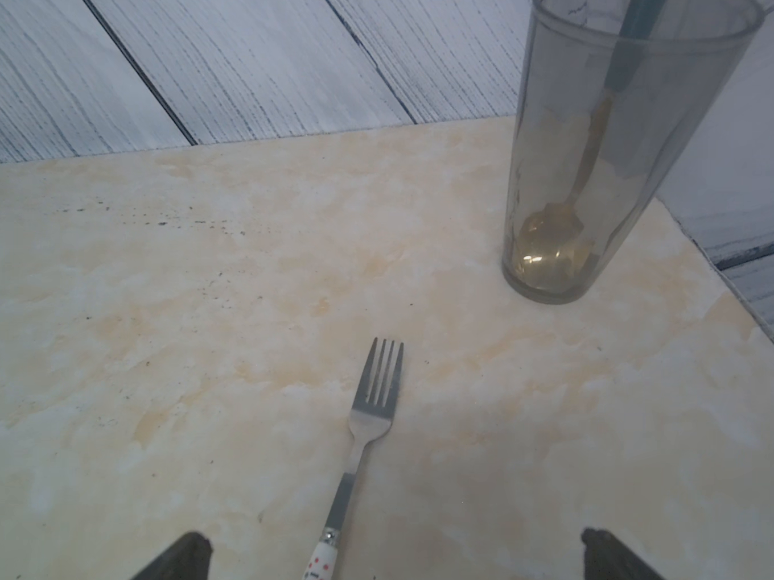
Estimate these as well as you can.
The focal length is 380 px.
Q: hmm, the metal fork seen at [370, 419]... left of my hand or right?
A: Left.
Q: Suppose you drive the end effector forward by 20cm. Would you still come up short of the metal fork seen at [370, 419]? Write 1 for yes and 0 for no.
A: 0
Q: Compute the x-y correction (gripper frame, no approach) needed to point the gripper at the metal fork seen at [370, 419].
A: Left by 1.7cm, down by 4.7cm.
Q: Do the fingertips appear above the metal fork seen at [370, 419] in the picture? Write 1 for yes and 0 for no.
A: 0.
